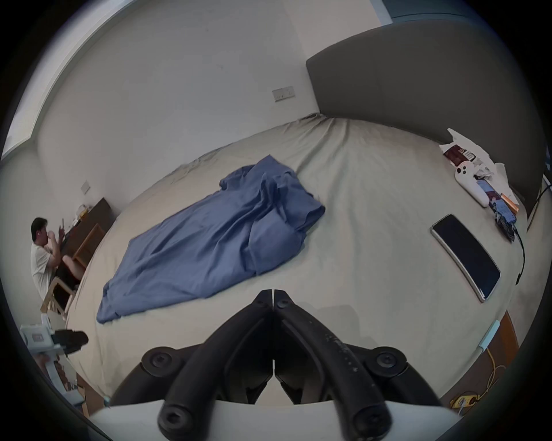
Q: Is it the case that pixel (154,245) is closer to the camera than pixel (188,342)? Reply YES or NO.
A: NO
Q: Is it the case that pixel (339,267) is closer to the camera than pixel (287,103)? Reply YES or NO.
A: YES
Q: Is it the case that pixel (233,309) is closer to the camera than pixel (134,190)? Reply YES or NO.
A: YES
Q: Find the distance between pixel (154,245) and pixel (188,342). I need it in cm.
A: roughly 34.4 centimetres
Q: From where this photo was taken, how far away is pixel (140,211) in cm?
A: roughly 74.6 centimetres
